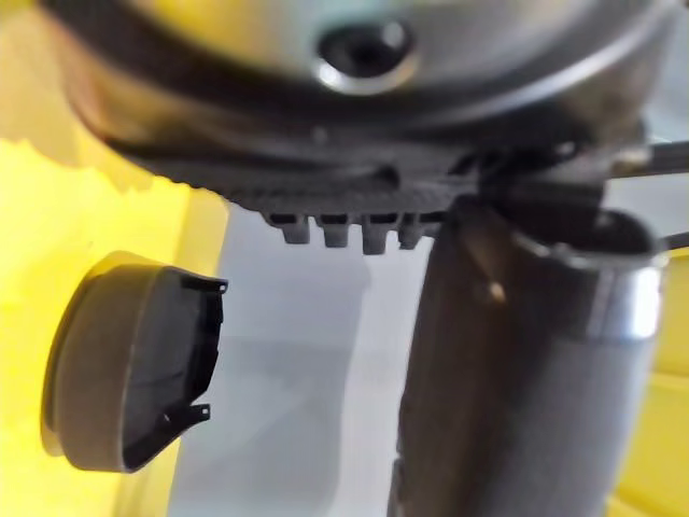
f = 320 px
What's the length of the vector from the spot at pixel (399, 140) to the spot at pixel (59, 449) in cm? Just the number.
27.6
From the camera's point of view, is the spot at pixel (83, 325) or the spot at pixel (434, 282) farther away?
spot at pixel (83, 325)
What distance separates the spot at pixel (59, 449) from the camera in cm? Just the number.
20.0
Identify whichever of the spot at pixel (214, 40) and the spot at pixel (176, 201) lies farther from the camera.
spot at pixel (176, 201)
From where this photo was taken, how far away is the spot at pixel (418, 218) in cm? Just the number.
11.1
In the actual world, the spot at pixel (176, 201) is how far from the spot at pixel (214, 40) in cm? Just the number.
33.3
